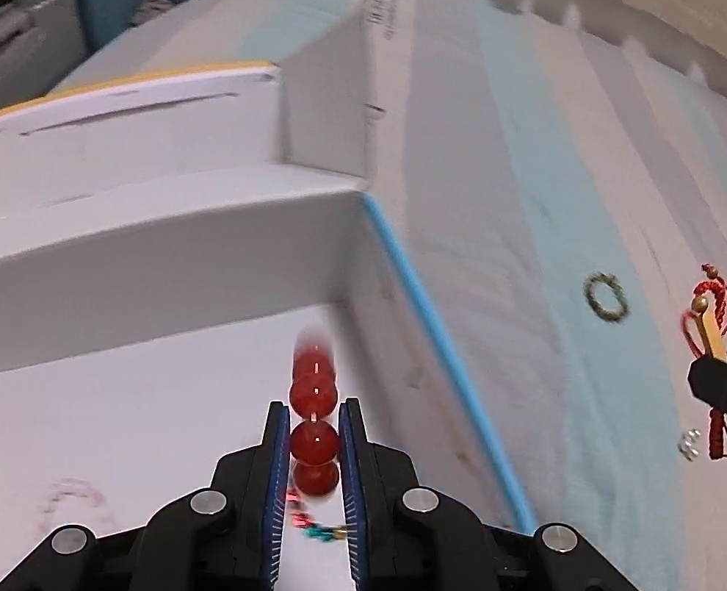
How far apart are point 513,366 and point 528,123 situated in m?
0.467

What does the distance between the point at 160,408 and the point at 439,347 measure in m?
0.204

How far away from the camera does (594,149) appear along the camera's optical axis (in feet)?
2.142

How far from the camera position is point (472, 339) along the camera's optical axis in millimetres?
377

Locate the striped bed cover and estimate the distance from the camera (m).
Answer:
(572, 180), 0.576 m

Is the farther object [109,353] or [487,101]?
[487,101]

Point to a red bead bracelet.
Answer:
[313,389]

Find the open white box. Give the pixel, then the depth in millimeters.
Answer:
(140, 267), 265 millimeters

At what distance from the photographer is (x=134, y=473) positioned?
10.41 inches

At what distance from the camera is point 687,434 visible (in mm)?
347

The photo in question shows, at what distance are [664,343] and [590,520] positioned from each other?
22.4 cm

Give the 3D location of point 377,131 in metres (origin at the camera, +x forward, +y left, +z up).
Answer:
(0.565, -0.022, 0.214)

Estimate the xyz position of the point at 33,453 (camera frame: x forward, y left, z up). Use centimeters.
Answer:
(25.3, 24.0, -11.7)

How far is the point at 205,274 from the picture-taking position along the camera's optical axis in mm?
293

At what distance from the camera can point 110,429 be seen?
0.278 meters

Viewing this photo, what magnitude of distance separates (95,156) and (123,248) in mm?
231

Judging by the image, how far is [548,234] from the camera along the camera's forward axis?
0.485 meters

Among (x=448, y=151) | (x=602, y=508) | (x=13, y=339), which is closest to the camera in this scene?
(x=13, y=339)

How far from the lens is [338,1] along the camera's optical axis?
2.840 feet

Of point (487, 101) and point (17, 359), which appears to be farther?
point (487, 101)
